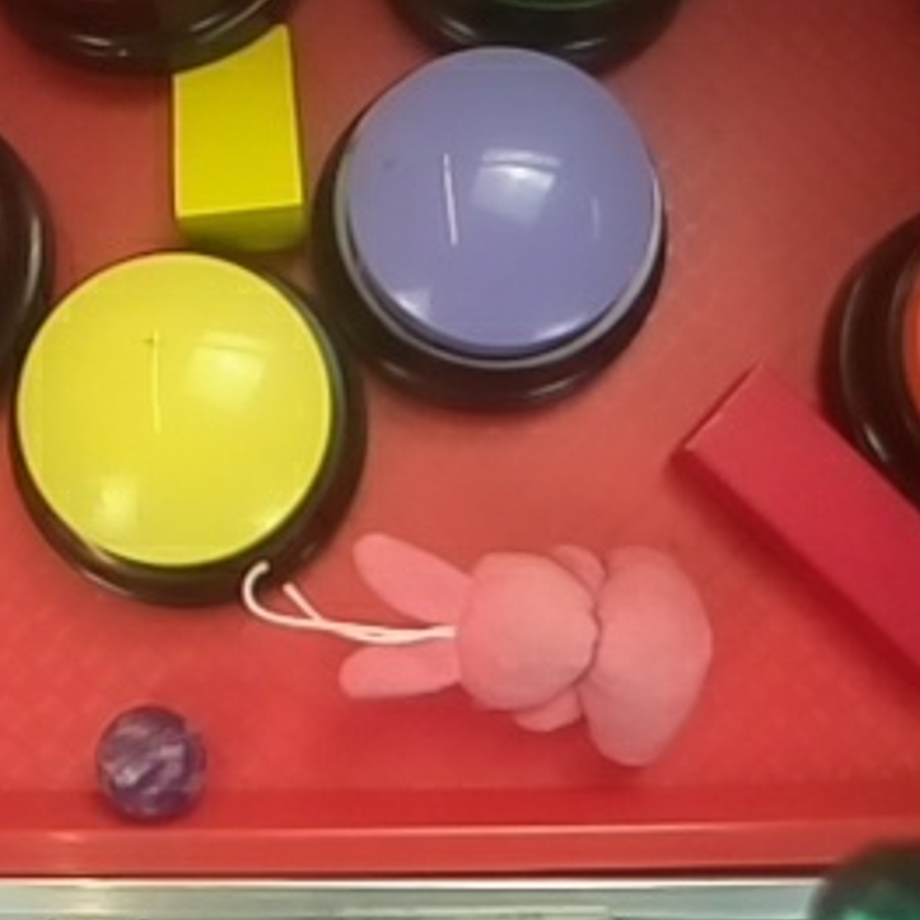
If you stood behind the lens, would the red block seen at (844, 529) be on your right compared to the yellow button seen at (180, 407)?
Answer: Yes.
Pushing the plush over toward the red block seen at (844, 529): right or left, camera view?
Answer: Right.
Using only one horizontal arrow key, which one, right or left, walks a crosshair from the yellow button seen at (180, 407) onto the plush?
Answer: Right.
